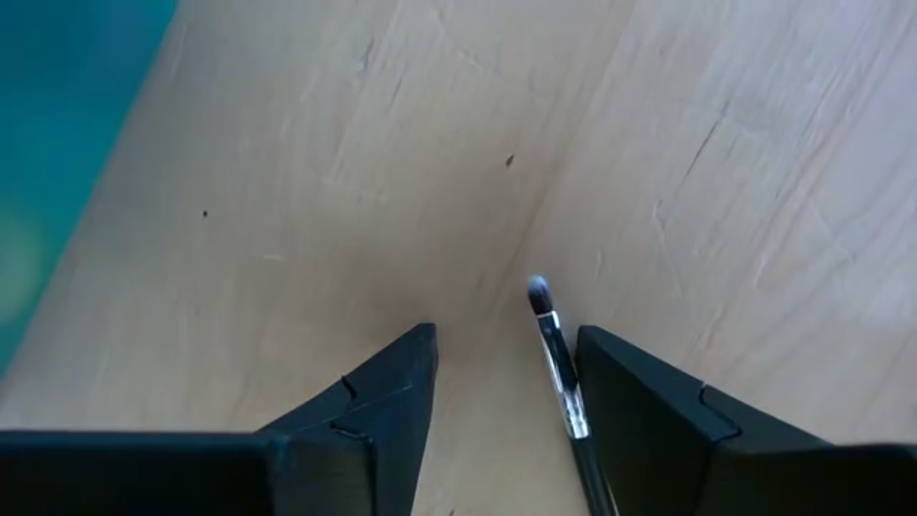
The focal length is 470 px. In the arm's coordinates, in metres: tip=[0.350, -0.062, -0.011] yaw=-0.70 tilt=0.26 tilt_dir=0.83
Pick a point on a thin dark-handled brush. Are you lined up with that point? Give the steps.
Thin dark-handled brush: at (556, 357)
Going straight down, the gripper lands at: (505, 343)
Offset right in the image ≈ 0.011 m
Offset up in the image ≈ -0.002 m
Image right, in the arm's axes = (cos(yaw), sin(yaw)) = (cos(-0.70), sin(-0.70)) = (0.765, -0.644)
Image up, in the arm's axes = (-sin(yaw), cos(yaw)) = (0.644, 0.765)
Move = offset right · image right + offset up · image up = 0.011 · (0.765, -0.644) + (-0.002) · (0.644, 0.765) = (0.007, -0.009) m
Goal = tip + move = (0.350, -0.062) + (0.007, -0.009) = (0.357, -0.071) m
Distance to move = √(0.007² + (-0.009)²) = 0.011 m
Lined up (within 0.02 m)? 0.011 < 0.02, so yes
